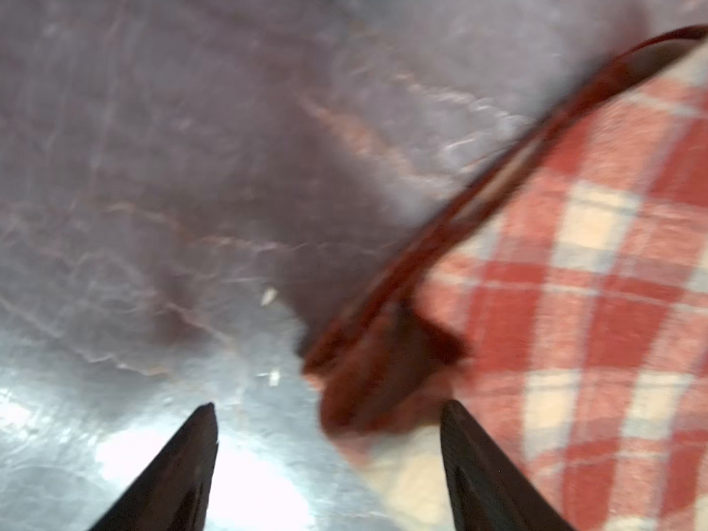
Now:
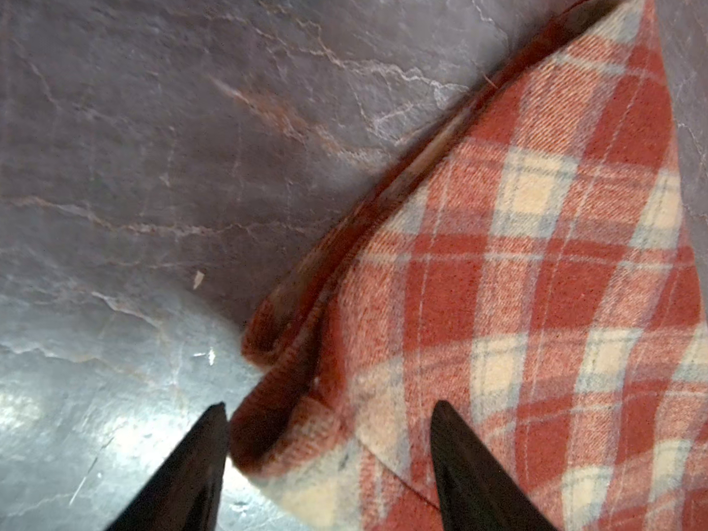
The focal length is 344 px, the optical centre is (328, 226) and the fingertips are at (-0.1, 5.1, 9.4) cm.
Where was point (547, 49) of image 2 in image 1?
[615, 87]
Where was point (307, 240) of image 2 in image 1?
[374, 262]
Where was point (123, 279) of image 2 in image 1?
[199, 291]
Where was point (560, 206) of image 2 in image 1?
[619, 242]
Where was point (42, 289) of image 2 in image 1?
[122, 297]
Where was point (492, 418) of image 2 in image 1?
[542, 456]
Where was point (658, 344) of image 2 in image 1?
[707, 392]
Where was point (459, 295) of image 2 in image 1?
[517, 324]
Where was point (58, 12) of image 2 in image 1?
[165, 21]
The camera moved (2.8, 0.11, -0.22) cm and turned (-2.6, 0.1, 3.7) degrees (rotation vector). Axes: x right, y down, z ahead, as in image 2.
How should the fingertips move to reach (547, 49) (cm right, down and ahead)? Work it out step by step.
Match in image 1: (615, 87)
Lens distortion: small
Corrected for the turn = (615, 87) rotated by (2.6, -0.1, -3.7) degrees = (610, 50)
Shift in x = 610 − 547 = 63 px
Pixels from centre = 610 − 328 = 282 px
Depth = (focal length × move right − pixels from centre × move ahead) ÷ shift = (344 × 2.8 − 282 × (-0.22)) ÷ 63 = (963.2 − (-62.04)) ÷ 63 = 1025.24 ÷ 63 = 16.3 cm
Right of the camera ≈ 10.5 cm
Down from the camera ≈ -7.8 cm
Offset = (right, down, depth) − fingertips = (10.5, -7.8, 16.3) − (-0.1, 5.1, 9.4) = (10.6, -12.9, 6.9) cm
Would the fingertips close on that exact spot? no
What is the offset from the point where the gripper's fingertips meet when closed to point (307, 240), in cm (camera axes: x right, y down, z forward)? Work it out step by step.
Match in image 1: (374, 262)
Lens distortion: small
Corrected for the turn = (374, 262) rotated by (2.6, -0.1, -3.7) degrees = (375, 243)
Shift in x = 375 − 307 = 68 px
Pixels from centre = 375 − 328 = 47 px
Depth = (focal length × move right − pixels from centre × move ahead) ÷ shift = (344 × 2.8 − 47 × (-0.22)) ÷ 68 = (963.2 − (-10.34)) ÷ 68 = 973.54 ÷ 68 = 14.3 cm
Right of the camera = (x − centre x) × depth ÷ focal length = (307 − 328) × 14.3 ÷ 344 = -0.9 cm
Down from the camera = (y − centre y) × depth ÷ focal length = (240 − 226) × 14.3 ÷ 344 = 0.6 cm
Offset = (right, down, depth) − fingertips = (-0.9, 0.6, 14.3) − (-0.1, 5.1, 9.4) = (-0.8, -4.5, 4.9) cm
Would the fingertips close on that exact spot? no
